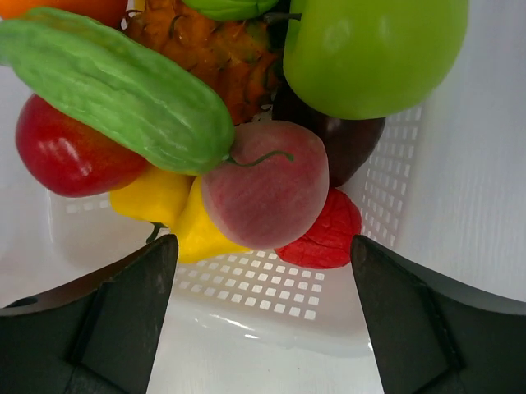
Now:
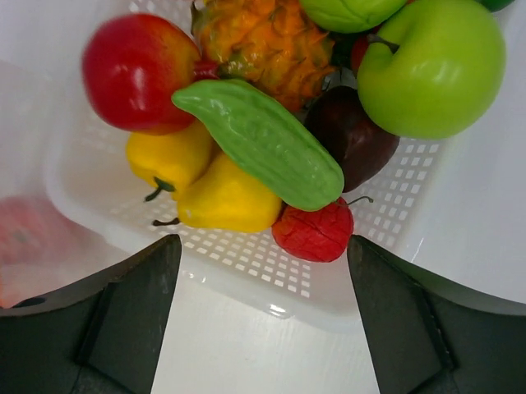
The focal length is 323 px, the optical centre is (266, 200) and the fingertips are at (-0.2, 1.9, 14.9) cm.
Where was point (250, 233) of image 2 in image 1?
[257, 248]
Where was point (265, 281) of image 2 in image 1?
[262, 311]
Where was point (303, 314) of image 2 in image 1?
[307, 343]
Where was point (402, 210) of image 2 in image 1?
[398, 200]
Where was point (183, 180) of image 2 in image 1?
[167, 217]
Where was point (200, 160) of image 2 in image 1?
[176, 195]
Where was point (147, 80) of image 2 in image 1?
[74, 147]
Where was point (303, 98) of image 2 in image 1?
[251, 100]
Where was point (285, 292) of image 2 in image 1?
[284, 321]
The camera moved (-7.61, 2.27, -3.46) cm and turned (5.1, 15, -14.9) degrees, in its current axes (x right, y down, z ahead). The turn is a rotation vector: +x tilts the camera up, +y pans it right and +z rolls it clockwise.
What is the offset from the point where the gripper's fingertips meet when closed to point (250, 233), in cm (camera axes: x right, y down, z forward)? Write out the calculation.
Same point in image 1: (257, 248)
Lens distortion: small
Corrected for the turn = (257, 248) rotated by (-5.1, -15, 14.9) degrees = (153, 265)
Shift in x = 153 - 250 = -97 px
Pixels from centre = 153 - 266 = -113 px
Depth = (focal length * move right - pixels from centre * move ahead) / shift = (323 * (-7.61) - (-113) * (-3.46)) / (-97) = (-2458.03 - 390.98) / (-97) = -2849.01 / (-97) = 29.4 cm
Right of the camera = (x - centre x) * depth / focal length = (250 - 266) * 29.4 / 323 = -1.5 cm
Down from the camera = (y - centre y) * depth / focal length = (233 - 200) * 29.4 / 323 = 3.0 cm
Offset = (right, down, depth) - fingertips = (-1.5, 3.0, 29.4) - (-0.2, 1.9, 14.9) = (-1.3, 1.1, 14.5) cm
Between the fingers? no
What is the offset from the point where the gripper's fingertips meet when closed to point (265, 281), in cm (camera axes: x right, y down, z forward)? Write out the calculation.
Same point in image 1: (262, 311)
Lens distortion: small
Corrected for the turn = (262, 311) rotated by (-5.1, -15, 14.9) degrees = (139, 334)
Shift in x = 139 - 265 = -126 px
Pixels from centre = 139 - 266 = -127 px
Depth = (focal length * move right - pixels from centre * move ahead) / shift = (323 * (-7.61) - (-127) * (-3.46)) / (-126) = (-2458.03 - 439.42) / (-126) = -2897.45 / (-126) = 23.0 cm
Right of the camera = (x - centre x) * depth / focal length = (265 - 266) * 23.0 / 323 = -0.1 cm
Down from the camera = (y - centre y) * depth / focal length = (281 - 200) * 23.0 / 323 = 5.8 cm
Offset = (right, down, depth) - fingertips = (-0.1, 5.8, 23.0) - (-0.2, 1.9, 14.9) = (0.1, 3.9, 8.1) cm
Between the fingers? no
